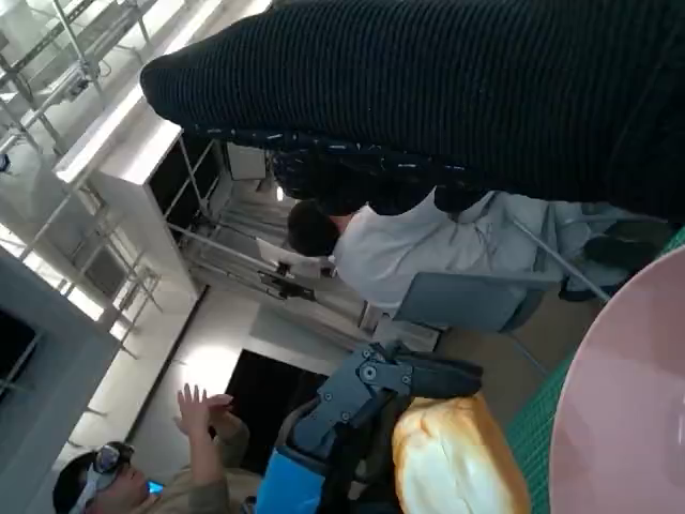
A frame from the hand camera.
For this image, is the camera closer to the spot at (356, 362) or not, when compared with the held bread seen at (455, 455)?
No.

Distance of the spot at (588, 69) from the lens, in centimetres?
It's 7.3 centimetres away.

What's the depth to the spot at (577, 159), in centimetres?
The depth is 7.9 centimetres.

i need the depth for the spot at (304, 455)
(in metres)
That's 0.178 metres.

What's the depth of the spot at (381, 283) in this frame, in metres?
About 1.259 metres from the camera.

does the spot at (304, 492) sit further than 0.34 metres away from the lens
No.

